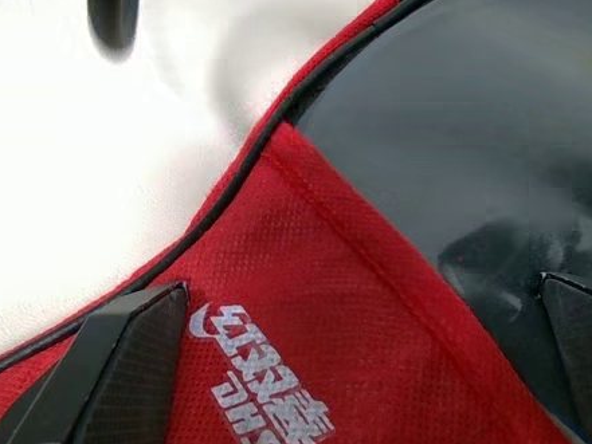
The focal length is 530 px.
In terms of distance from the camera, does the case at pixel (328, 331) exceed point (293, 83)? Return a boolean.
False

Please report the distance between the lens and point (439, 419). Report lengths in cm. Just the number.
8.6

point (20, 255) or point (105, 102) nearer to camera
point (20, 255)

Please tell me the depth of point (214, 409) as seen from the camera. Report lengths in cm. Just the number.
8.8

How far does the camera sit from point (426, 256)? Report lengths in cm. Just the number.
11.0

Depth reading at point (482, 413)? Report lengths in cm. Just the number.
8.7

